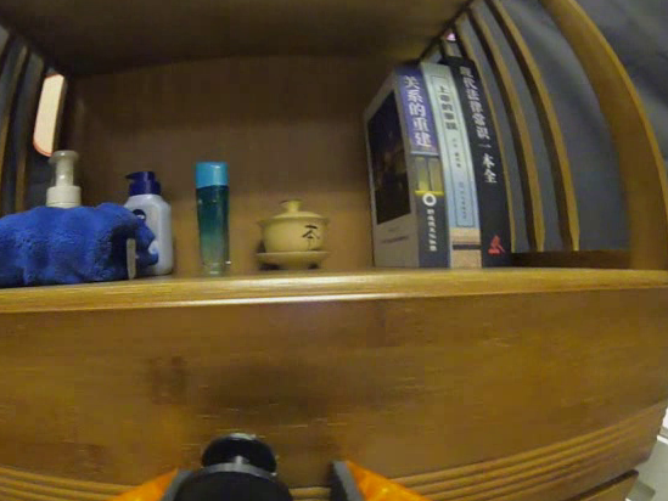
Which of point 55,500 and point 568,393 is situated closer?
point 55,500

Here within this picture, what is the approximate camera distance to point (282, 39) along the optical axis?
1.657ft

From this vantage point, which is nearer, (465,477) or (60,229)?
(465,477)

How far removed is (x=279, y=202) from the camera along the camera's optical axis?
0.532 metres

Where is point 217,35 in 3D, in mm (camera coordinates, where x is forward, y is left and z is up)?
(472, 142, 359)

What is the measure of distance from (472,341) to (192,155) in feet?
1.546

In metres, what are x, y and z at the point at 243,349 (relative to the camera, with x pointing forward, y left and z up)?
(0.152, 0.036, -0.045)

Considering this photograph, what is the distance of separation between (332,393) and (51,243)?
0.676ft

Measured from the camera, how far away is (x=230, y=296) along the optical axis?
15.3cm

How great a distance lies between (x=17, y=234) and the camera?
204 mm

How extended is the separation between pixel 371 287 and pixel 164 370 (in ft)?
0.311

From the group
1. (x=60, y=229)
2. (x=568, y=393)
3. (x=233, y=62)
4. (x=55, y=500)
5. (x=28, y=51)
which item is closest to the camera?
(x=55, y=500)

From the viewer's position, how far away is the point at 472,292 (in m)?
0.169

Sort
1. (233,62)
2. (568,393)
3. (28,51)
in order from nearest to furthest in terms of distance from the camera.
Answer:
(568,393), (28,51), (233,62)

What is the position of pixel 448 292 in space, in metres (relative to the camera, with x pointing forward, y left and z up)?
(0.168, -0.050, -0.019)

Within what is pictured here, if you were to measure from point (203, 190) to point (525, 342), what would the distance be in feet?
1.246

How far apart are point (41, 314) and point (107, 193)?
1.362ft

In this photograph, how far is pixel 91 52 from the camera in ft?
1.425

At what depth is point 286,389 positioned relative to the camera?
15.4 centimetres

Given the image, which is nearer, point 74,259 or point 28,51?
point 74,259

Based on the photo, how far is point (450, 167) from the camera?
389mm

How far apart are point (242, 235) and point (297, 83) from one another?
0.279 m

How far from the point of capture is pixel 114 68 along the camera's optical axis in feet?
1.625
